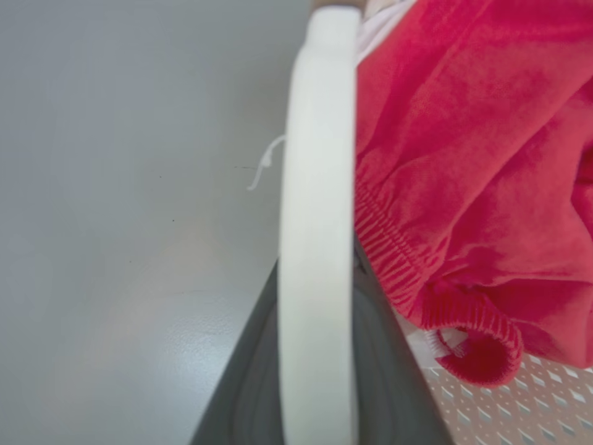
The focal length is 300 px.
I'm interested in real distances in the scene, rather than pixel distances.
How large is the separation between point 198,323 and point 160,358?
0.122 ft

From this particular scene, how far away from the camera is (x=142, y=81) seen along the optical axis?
184 mm

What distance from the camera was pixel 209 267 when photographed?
20.8cm

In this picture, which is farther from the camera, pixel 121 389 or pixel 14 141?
pixel 121 389

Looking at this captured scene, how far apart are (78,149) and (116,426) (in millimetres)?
194

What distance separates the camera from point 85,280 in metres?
0.199

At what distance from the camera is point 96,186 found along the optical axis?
0.620ft

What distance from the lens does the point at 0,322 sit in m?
0.196

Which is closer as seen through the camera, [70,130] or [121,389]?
[70,130]

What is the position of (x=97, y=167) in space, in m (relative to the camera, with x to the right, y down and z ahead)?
(-0.122, -0.034, 0.187)

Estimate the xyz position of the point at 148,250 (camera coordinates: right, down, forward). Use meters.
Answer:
(-0.096, 0.018, 0.201)

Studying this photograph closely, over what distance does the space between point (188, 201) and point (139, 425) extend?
0.546ft

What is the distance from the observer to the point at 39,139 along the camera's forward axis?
18.2 cm

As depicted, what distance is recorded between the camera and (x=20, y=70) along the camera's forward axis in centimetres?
17.8

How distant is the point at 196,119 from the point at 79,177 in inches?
3.13

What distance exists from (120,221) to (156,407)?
138 millimetres

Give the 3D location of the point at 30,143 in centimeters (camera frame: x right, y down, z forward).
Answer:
(-16.0, -4.8, 18.2)

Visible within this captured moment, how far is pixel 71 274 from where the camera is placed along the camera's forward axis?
0.645 feet

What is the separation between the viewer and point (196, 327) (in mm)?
214
